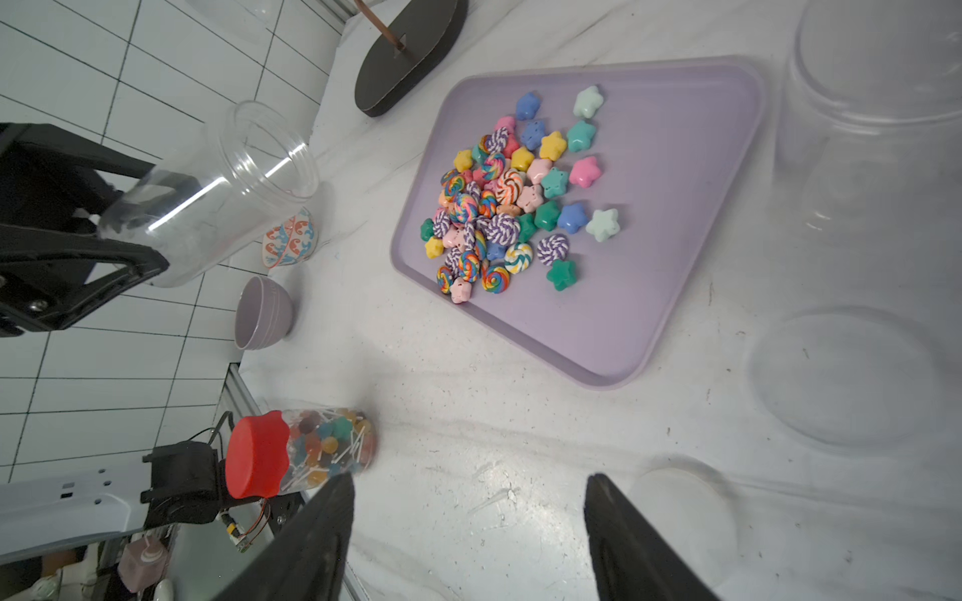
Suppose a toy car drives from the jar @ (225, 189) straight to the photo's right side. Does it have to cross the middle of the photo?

yes

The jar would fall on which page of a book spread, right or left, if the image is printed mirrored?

right

